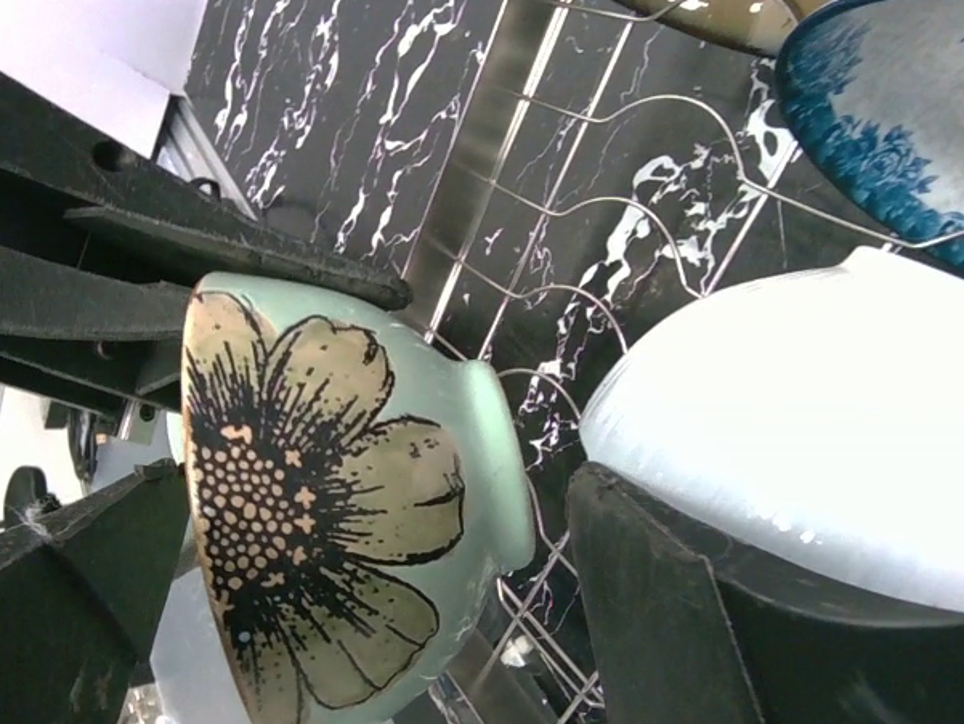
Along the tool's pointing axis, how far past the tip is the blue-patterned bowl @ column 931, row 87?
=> 79 millimeters in the pointing direction.
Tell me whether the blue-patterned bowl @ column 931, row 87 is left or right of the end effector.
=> Confirmed: right.
